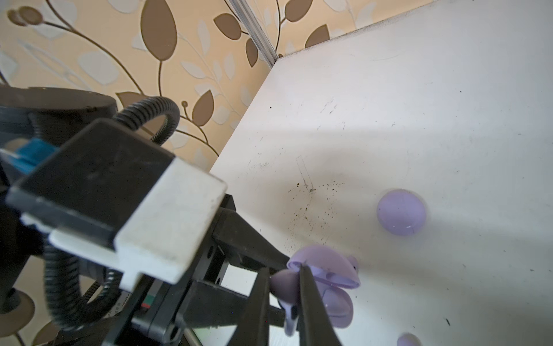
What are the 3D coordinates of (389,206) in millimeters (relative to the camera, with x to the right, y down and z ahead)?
(126, 43, 230)

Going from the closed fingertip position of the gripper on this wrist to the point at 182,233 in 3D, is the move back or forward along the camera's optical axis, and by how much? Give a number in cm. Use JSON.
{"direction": "back", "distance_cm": 3.6}

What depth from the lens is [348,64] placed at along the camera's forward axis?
1.497 ft

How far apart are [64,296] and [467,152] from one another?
355 mm

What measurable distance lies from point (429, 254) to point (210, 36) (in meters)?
0.706

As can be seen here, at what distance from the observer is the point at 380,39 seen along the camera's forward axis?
0.438 metres

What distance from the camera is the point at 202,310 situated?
0.105 m

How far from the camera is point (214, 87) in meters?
0.617

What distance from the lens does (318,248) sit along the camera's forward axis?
0.416ft

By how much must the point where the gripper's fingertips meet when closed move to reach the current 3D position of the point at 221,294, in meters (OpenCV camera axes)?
(-0.034, 0.017, 0.016)

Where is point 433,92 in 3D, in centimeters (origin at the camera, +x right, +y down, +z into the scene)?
(23.1, -10.8, 29.8)

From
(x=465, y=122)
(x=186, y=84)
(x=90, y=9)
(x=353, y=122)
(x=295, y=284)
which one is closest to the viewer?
(x=295, y=284)

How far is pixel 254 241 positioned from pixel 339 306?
0.064m

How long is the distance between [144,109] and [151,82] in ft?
1.655

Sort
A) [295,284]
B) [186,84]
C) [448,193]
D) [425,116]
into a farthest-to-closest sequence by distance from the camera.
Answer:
[186,84] → [425,116] → [448,193] → [295,284]

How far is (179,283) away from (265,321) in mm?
66

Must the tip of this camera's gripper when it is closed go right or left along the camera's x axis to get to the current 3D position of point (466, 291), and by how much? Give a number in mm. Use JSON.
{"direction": "right", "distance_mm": 168}

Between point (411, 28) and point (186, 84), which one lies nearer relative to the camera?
point (411, 28)

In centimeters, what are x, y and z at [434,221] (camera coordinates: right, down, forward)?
(16.8, 5.6, 21.6)

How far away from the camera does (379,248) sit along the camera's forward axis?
23.1 cm

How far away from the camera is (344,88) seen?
0.418 m

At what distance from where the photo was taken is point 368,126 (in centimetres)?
33.1

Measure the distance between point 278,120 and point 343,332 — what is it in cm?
40.7

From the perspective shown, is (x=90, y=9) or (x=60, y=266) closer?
(x=60, y=266)

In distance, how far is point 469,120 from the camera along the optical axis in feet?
0.821

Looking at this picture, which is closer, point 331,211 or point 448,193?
point 448,193

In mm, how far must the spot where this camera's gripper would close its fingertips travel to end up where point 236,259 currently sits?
75
